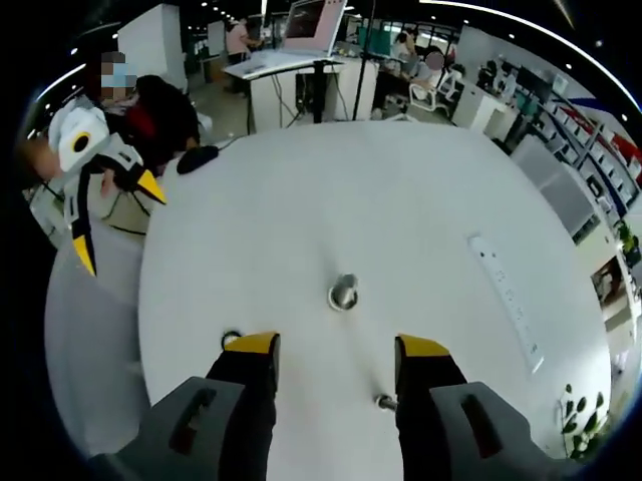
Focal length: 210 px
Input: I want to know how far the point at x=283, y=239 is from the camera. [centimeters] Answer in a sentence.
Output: The depth of the point at x=283, y=239 is 30.2 centimeters.
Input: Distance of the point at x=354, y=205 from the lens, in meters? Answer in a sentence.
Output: Seen from the camera, the point at x=354, y=205 lies at a depth of 0.346 meters.
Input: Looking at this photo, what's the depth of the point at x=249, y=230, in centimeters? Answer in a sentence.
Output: The camera sees the point at x=249, y=230 at a depth of 30.7 centimeters.
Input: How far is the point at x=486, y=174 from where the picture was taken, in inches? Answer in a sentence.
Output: Measured from the camera, the point at x=486, y=174 is 18.1 inches away.
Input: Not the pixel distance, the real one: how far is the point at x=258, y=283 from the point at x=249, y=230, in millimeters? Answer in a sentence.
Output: The point at x=249, y=230 lies at a distance from the point at x=258, y=283 of about 88 millimeters.
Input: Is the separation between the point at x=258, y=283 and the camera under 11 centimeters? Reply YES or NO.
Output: NO
